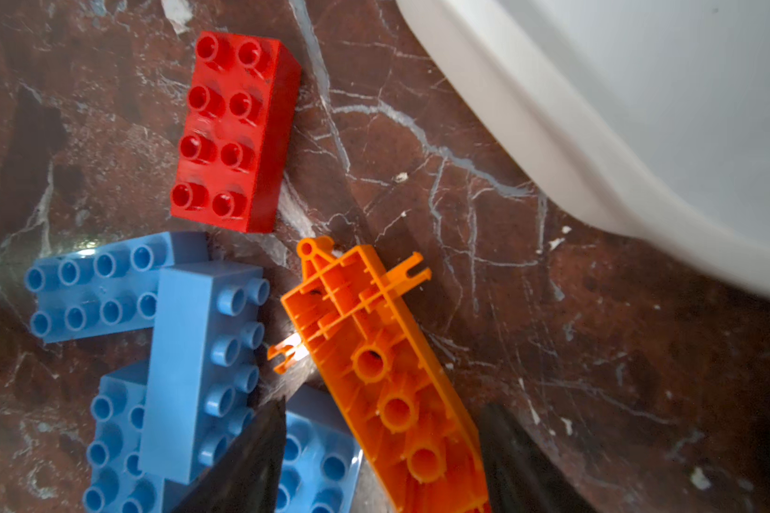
### Moving from the orange lego at (410, 422) to the small red plastic brick at (245, 85), does the horizontal pixel coordinate increase?
No

### To widen the gap between the orange lego at (410, 422) and the small red plastic brick at (245, 85) by nudging only the small red plastic brick at (245, 85), which side of the small red plastic brick at (245, 85) do you touch, left or right, in the camera's view?
Right

